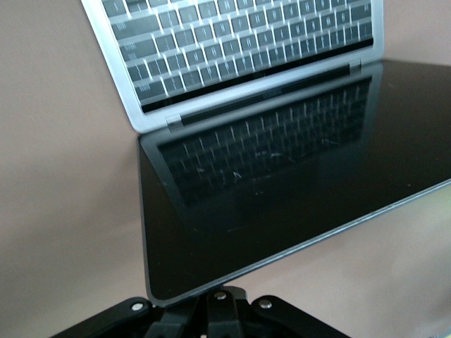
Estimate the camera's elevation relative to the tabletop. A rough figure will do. 29 centimetres
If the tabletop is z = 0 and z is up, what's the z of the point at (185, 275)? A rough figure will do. 20 centimetres
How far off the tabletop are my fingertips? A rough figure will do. 16 centimetres
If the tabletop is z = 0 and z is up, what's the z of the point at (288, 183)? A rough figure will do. 16 centimetres
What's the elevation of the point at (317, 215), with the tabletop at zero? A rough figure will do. 19 centimetres
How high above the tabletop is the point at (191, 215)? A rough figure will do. 16 centimetres
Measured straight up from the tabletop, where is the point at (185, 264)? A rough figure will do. 19 centimetres
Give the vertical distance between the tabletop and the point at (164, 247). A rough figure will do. 18 centimetres
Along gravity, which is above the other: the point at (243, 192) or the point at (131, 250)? The point at (243, 192)
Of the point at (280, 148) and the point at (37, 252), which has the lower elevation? The point at (37, 252)
